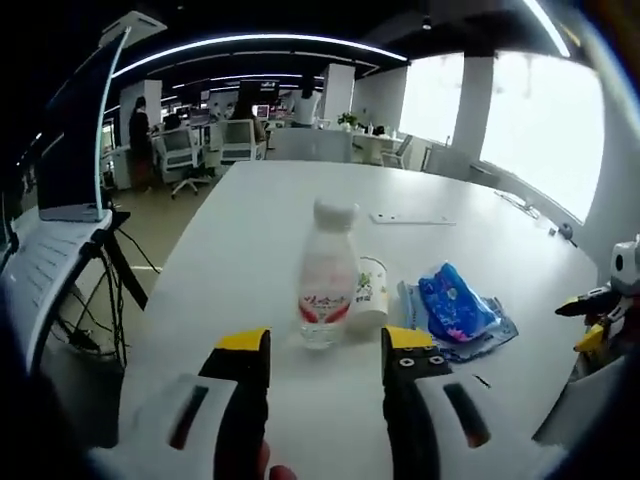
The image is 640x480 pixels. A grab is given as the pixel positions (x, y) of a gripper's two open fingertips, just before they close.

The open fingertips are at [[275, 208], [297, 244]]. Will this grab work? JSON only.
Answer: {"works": false, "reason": "slips"}

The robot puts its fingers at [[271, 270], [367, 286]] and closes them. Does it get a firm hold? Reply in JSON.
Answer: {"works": false, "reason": "misses"}

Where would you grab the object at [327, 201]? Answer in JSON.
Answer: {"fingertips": [[291, 236], [369, 251]]}

